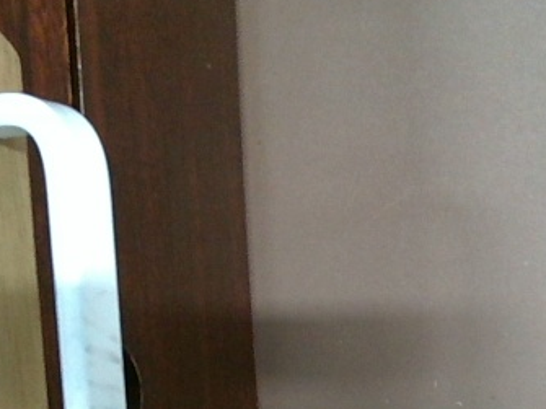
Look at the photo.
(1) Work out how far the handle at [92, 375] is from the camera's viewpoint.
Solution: 5.2 inches
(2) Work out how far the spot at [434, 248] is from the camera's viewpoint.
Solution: 10.0 inches
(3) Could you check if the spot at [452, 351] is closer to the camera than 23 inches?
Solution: yes
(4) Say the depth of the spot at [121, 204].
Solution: 7.9 inches
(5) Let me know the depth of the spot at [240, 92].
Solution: 11.4 inches
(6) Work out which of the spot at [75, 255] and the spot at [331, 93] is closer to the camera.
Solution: the spot at [75, 255]
